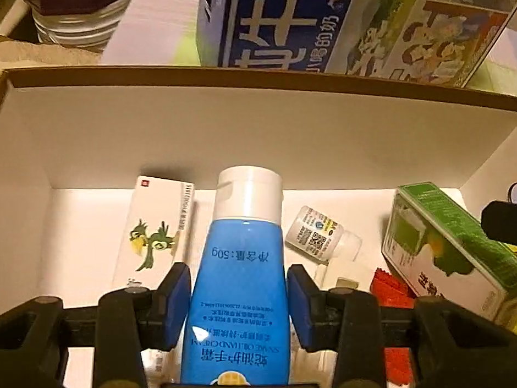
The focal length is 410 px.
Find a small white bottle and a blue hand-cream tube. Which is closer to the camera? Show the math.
Small white bottle: pixel (317, 234), depth ≈ 25.8 cm
Blue hand-cream tube: pixel (237, 276), depth ≈ 13.7 cm
Compare the depths: 13.7 < 25.8
Closer: blue hand-cream tube
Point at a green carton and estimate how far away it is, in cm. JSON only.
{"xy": [454, 253], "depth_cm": 20.2}
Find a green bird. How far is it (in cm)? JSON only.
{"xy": [156, 239], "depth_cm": 24.1}
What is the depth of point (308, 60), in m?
0.32
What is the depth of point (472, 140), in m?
0.26
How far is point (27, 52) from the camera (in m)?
0.76
